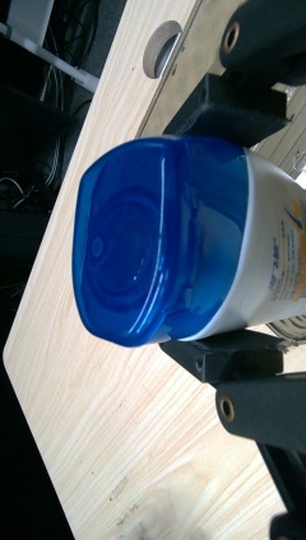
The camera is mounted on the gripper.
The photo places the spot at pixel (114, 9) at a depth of 50 inches.
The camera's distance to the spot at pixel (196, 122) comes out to 3 inches.
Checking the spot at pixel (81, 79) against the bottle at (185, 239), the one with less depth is the bottle at (185, 239).
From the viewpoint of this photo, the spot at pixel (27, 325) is 18 inches away.
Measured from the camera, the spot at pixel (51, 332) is 16 inches away.
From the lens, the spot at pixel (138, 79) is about 11 inches away.
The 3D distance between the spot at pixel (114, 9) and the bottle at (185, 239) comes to 67 inches.
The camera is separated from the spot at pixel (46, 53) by 49 inches.
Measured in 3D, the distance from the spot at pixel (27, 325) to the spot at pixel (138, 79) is 15 inches.
